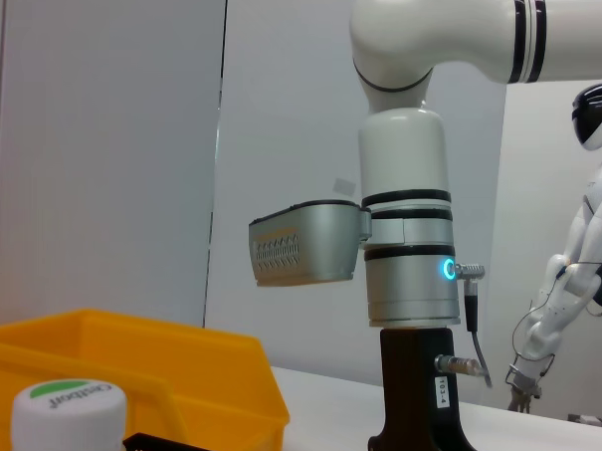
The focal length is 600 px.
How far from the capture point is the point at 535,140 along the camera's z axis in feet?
7.952

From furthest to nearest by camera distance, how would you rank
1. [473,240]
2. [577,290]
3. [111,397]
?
[577,290], [473,240], [111,397]

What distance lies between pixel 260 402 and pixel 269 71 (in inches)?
20.78

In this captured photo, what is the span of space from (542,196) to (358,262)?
1.819 meters

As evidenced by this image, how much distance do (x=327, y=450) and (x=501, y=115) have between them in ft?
1.577

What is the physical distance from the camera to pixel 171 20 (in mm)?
763

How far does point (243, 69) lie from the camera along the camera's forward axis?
886 millimetres

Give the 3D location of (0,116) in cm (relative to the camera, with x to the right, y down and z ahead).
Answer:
(-25.7, -9.3, 52.2)

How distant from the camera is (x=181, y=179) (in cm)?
81.5

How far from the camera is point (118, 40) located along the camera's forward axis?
2.184 feet

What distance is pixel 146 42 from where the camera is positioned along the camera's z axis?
71.5cm

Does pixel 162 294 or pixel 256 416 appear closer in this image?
pixel 256 416

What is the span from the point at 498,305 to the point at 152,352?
2177mm

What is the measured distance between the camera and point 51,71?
1.884 feet

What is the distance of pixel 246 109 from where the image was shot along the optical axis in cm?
88.6

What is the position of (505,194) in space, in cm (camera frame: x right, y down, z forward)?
(82.3, -12.4, 246.2)

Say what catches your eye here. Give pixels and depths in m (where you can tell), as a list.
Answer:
- bottle cap [68, 414]: 0.181 m
- bin [152, 373]

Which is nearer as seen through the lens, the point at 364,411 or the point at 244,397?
the point at 244,397
